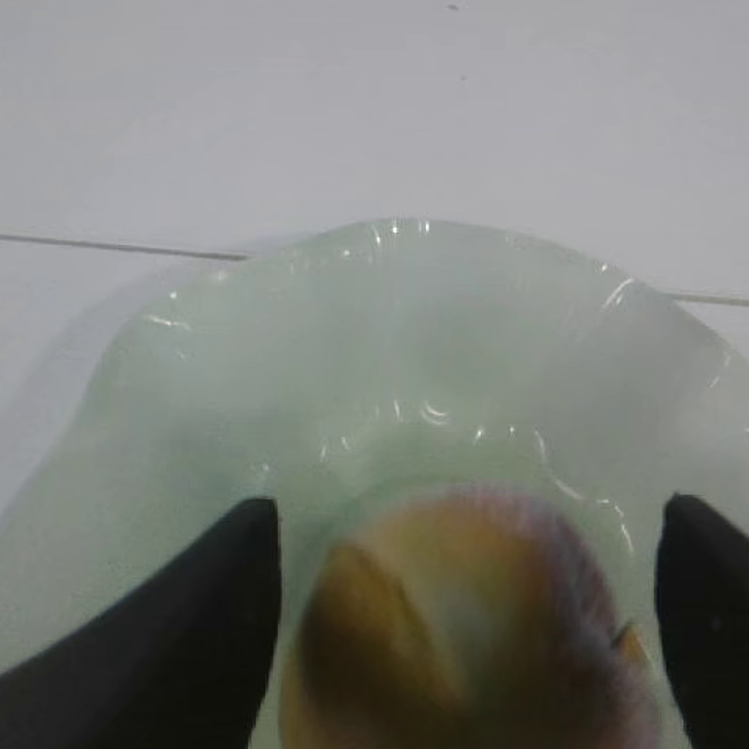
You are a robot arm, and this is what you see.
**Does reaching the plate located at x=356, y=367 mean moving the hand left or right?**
left

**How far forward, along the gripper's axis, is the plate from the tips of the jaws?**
12.2 cm

